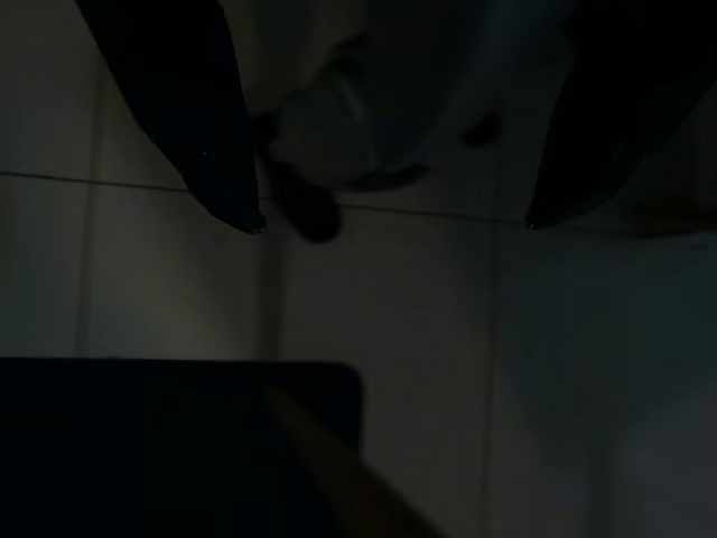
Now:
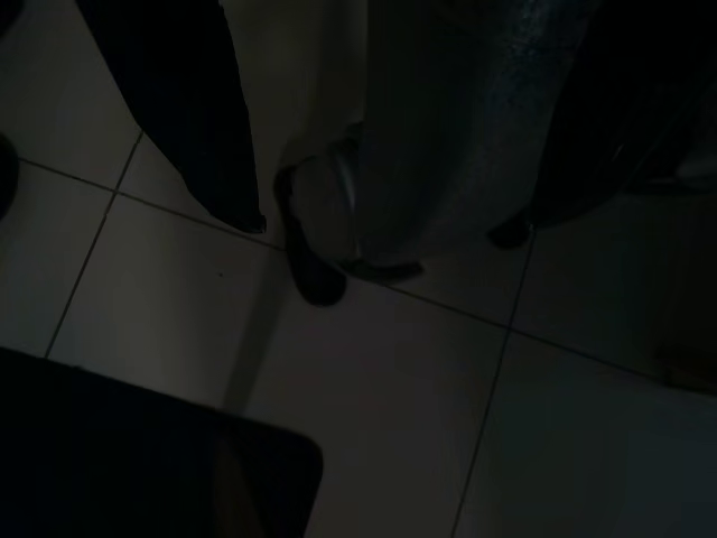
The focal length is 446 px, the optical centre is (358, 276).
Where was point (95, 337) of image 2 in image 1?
[119, 326]
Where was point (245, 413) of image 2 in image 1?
[280, 357]
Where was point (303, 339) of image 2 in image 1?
[313, 277]
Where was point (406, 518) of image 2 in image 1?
[444, 409]
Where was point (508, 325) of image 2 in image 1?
[496, 217]
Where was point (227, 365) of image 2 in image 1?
[251, 319]
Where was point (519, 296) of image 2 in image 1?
[500, 188]
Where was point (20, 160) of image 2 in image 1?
out of view
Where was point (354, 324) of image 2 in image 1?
[357, 251]
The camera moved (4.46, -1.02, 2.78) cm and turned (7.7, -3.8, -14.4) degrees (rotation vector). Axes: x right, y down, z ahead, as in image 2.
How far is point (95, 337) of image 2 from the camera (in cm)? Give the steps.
Same point in image 1: (119, 326)
Lens distortion: small
Without the rotation = (119, 326) rotated by (-7.7, 3.8, 14.4) degrees = (140, 328)
Shift in x = 140 - 95 = 45 px
Pixels from centre = 140 - 358 = -218 px
Depth = (focal length × move right - pixels from centre × move ahead) / shift = (446 × 4.46 - (-218) × 2.78) / 45 = (1989.16 - (-606.04)) / 45 = 2595.2 / 45 = 57.7 cm
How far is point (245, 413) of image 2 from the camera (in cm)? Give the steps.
Same point in image 1: (280, 357)
Lens distortion: small
Without the rotation = (280, 357) rotated by (-7.7, 3.8, 14.4) degrees = (282, 400)
Shift in x = 282 - 245 = 37 px
Pixels from centre = 282 - 358 = -76 px
Depth = (focal length × move right - pixels from centre × move ahead) / shift = (446 × 4.46 - (-76) × 2.78) / 37 = (1989.16 - (-211.28)) / 37 = 2200.44 / 37 = 59.5 cm
